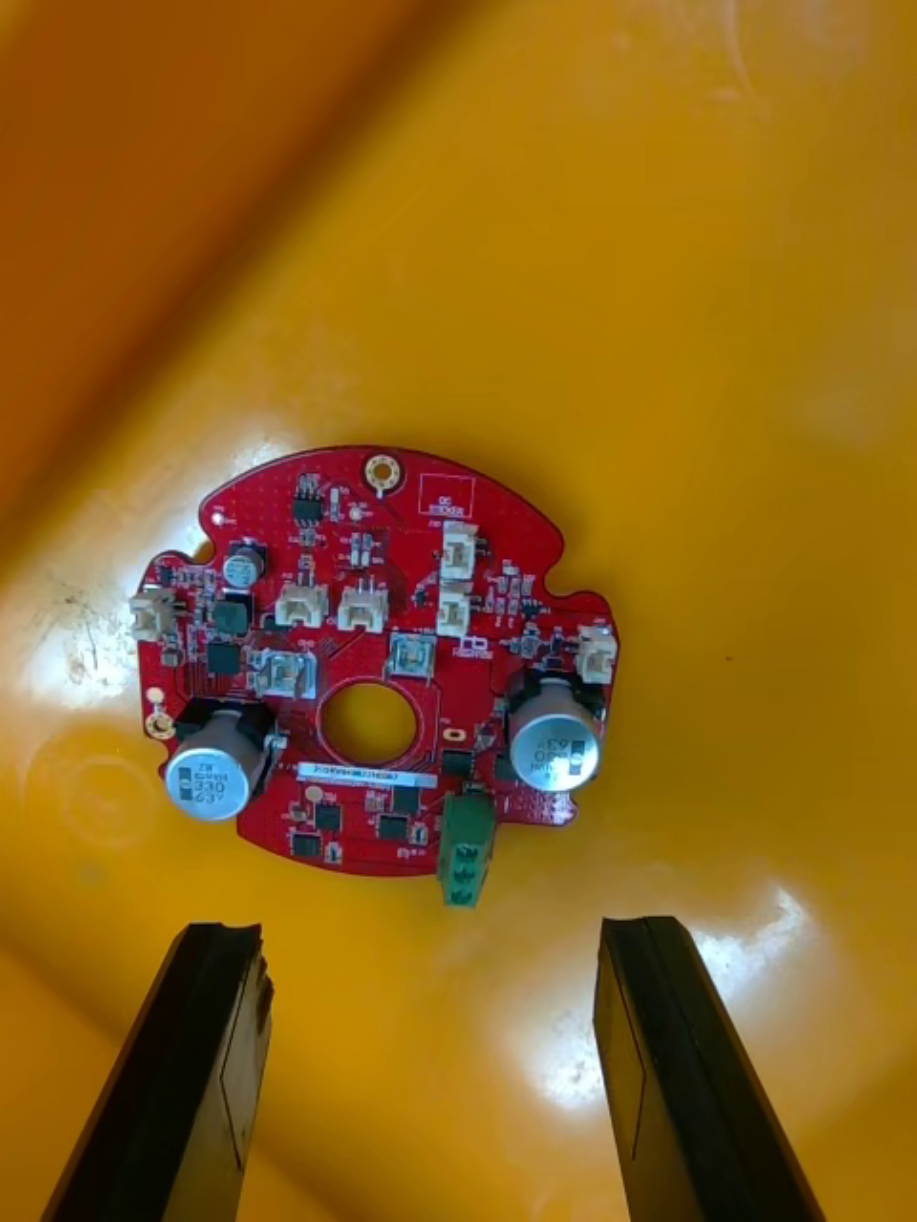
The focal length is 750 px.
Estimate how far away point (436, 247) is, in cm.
13.7
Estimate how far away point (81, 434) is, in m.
0.145
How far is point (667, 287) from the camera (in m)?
0.137
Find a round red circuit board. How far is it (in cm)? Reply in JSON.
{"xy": [375, 663], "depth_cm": 14.3}
